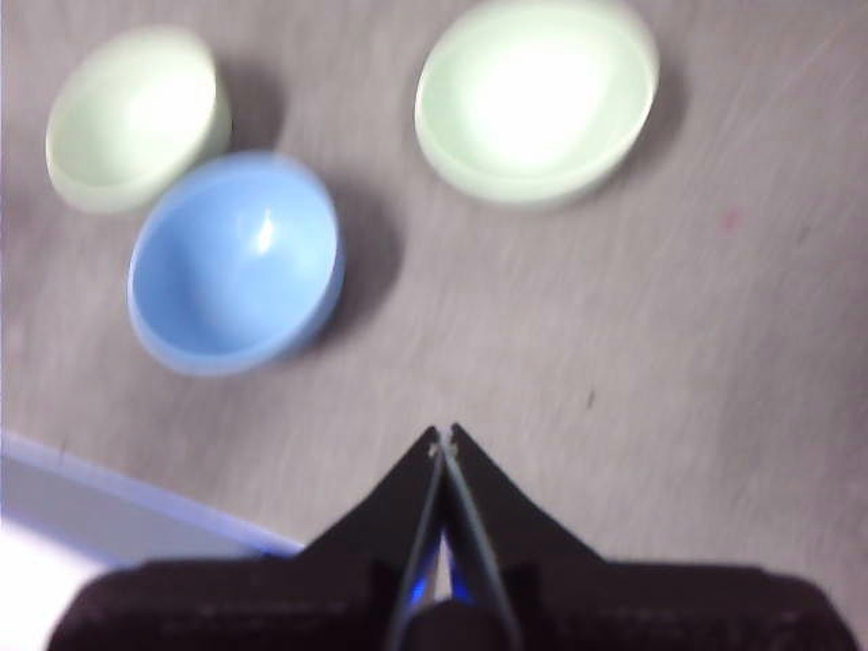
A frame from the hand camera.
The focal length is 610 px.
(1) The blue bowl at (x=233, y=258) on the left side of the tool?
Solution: Yes
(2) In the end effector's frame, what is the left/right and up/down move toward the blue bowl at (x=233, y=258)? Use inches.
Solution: 5.7 in left, 1.5 in down
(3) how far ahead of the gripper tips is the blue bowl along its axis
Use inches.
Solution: 11.6 in
